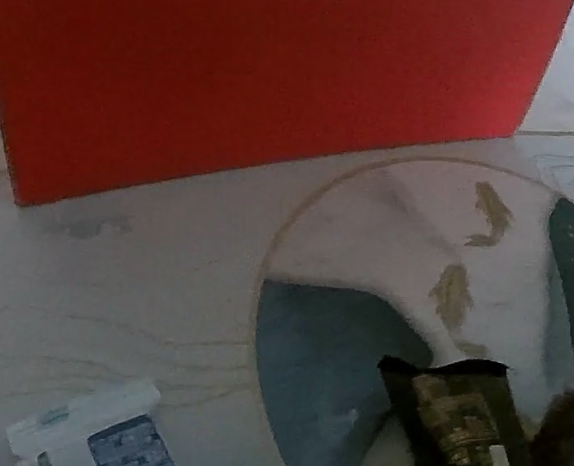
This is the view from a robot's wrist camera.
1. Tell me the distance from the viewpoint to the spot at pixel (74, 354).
20.5 cm
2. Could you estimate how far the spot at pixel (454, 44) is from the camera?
27.7 cm
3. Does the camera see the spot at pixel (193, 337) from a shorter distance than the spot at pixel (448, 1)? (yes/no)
Yes
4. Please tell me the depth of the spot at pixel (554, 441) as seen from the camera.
18.3 cm
